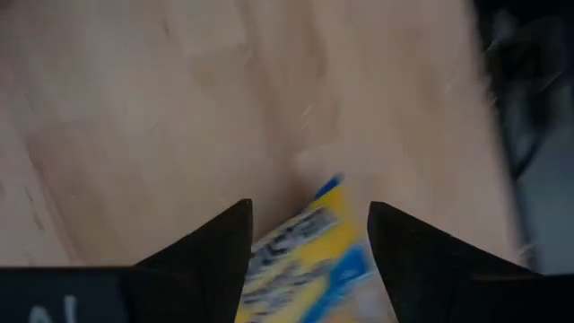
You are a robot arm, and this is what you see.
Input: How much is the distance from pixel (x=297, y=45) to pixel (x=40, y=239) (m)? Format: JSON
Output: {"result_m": 0.186}
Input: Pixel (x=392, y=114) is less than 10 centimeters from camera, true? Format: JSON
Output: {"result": false}
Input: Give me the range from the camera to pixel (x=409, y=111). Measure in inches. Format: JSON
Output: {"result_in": 9.1}
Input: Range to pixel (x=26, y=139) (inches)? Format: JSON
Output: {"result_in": 5.7}
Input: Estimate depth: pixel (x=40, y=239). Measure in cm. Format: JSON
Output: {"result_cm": 14.8}
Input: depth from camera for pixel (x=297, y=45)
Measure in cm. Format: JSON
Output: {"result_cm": 19.6}
